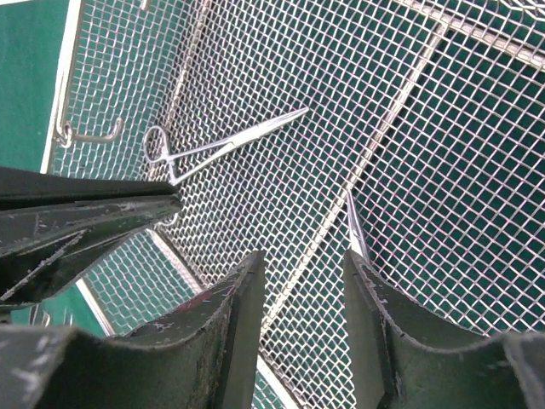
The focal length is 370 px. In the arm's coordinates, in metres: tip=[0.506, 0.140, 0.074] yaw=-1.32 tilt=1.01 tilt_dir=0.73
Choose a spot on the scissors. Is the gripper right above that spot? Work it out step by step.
Scissors: at (270, 125)
Where the gripper would land: (361, 246)
Offset right in the image ≈ -0.058 m
Offset up in the image ≈ 0.067 m
Image right, in the arm's axes = (cos(yaw), sin(yaw)) = (cos(-1.32), sin(-1.32)) = (0.248, -0.969)
Image up, in the arm's axes = (-sin(yaw), cos(yaw)) = (0.969, 0.248)
Move = offset right × image right + offset up × image up = -0.058 × (0.248, -0.969) + 0.067 × (0.969, 0.248) = (0.051, 0.073) m
Target = tip + move = (0.506, 0.140) + (0.051, 0.073) = (0.557, 0.213) m
Distance to move = √(0.051² + 0.073²) = 0.089 m
Lined up (within 0.02 m)? 0.089 ≥ 0.02, so no
